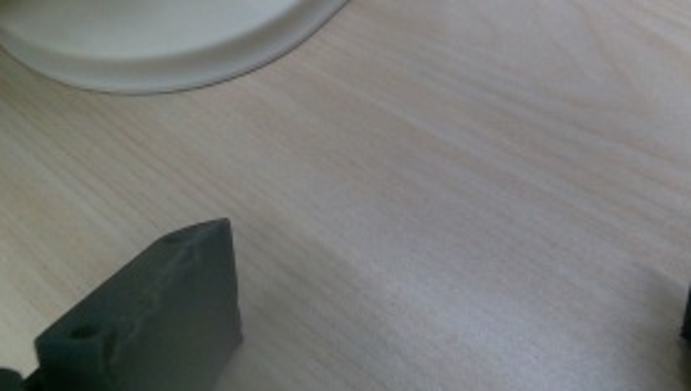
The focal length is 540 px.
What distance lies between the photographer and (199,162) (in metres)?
0.126

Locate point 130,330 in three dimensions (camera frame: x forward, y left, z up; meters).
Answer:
(0.065, 0.024, -0.016)

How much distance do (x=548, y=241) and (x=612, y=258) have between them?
0.013 metres

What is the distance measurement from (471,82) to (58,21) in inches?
3.96

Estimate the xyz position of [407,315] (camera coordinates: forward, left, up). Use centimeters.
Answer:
(10.2, -1.2, -2.3)

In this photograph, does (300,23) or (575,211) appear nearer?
(575,211)

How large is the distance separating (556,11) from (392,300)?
3.59 inches

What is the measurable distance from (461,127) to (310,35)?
4.8 centimetres

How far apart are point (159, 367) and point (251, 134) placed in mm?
68

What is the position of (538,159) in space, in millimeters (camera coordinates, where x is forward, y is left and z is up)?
(116, -43, 8)

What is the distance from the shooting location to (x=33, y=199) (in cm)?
12.6

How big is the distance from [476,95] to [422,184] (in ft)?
0.093

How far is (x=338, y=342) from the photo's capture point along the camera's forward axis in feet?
0.332

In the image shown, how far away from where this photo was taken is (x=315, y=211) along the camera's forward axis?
0.116 metres

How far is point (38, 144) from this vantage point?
0.437ft

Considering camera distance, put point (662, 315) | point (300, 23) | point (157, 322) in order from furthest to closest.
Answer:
point (300, 23), point (662, 315), point (157, 322)

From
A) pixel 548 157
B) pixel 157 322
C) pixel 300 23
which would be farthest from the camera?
pixel 300 23

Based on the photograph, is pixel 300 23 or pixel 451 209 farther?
pixel 300 23

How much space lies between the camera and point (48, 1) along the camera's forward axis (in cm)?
14.4

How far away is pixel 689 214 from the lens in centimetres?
10.6

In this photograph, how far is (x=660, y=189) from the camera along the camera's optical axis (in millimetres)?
109

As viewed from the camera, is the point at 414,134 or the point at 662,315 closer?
the point at 662,315

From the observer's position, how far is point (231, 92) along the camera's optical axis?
13.6 centimetres
